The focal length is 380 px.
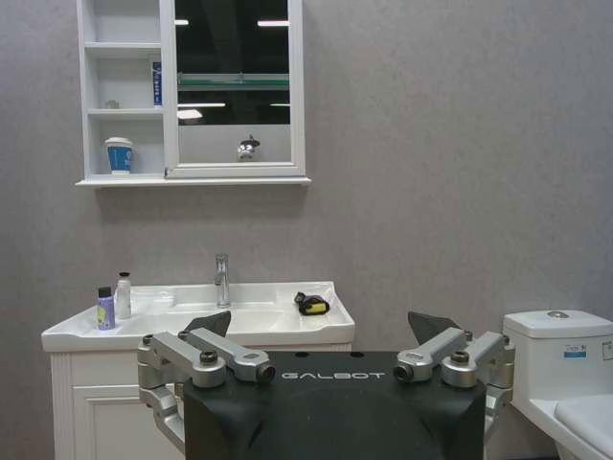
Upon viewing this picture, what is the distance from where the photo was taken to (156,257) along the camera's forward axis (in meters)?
1.40

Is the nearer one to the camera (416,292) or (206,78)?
(206,78)

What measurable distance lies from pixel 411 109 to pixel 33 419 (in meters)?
1.86

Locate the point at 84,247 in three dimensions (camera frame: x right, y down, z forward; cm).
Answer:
(-81.1, 5.8, 138.2)

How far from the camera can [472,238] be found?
146.9 centimetres

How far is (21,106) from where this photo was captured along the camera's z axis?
134.8 centimetres

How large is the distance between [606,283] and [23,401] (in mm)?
2333

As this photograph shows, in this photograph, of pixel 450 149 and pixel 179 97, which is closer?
pixel 179 97

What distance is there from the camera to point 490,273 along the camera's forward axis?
1.48 metres

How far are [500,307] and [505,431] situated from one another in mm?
491

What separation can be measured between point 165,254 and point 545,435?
1.66m

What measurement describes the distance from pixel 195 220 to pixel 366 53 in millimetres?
903

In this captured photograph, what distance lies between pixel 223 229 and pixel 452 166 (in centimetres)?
91.6

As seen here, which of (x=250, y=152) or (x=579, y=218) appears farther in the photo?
(x=579, y=218)

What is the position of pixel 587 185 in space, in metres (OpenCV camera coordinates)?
(1.145, -0.188, 1.487)

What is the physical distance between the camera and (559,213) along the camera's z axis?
1.49 m

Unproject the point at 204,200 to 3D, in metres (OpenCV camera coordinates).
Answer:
(-0.366, -0.118, 1.398)

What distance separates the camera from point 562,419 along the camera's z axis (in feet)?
3.86

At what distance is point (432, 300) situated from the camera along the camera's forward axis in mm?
1471

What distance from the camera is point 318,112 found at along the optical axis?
4.626 ft

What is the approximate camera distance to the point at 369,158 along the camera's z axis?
1.43 meters
